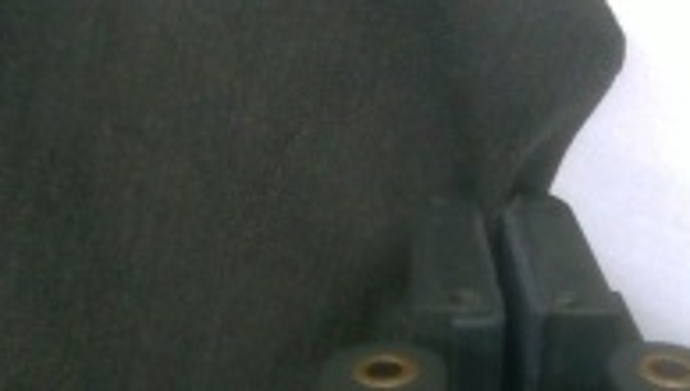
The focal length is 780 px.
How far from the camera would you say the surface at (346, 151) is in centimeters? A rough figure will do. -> 15 cm.
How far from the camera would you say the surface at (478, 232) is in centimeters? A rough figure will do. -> 10 cm.
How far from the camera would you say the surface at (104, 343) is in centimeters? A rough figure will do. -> 16 cm.
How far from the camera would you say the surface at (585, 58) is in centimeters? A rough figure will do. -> 14 cm.
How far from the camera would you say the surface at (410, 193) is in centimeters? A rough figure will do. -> 14 cm.
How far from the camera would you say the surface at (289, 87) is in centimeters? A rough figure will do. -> 16 cm.
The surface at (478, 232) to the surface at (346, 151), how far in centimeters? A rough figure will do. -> 6 cm.
